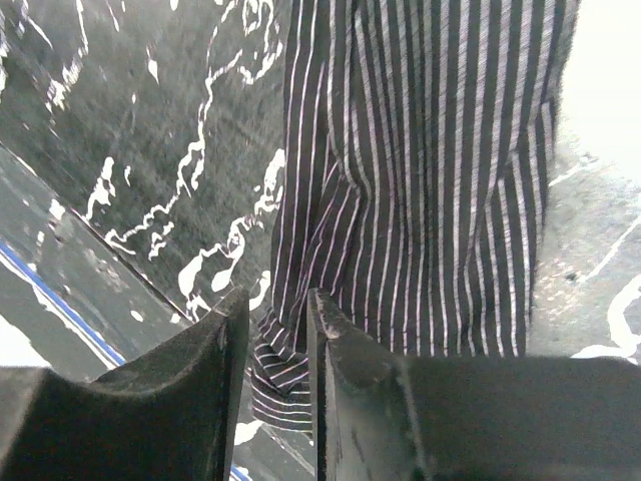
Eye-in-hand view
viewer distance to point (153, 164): 0.202 m
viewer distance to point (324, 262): 0.182 m
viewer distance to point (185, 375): 0.074 m
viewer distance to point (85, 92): 0.202 m
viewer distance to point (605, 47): 0.130 m
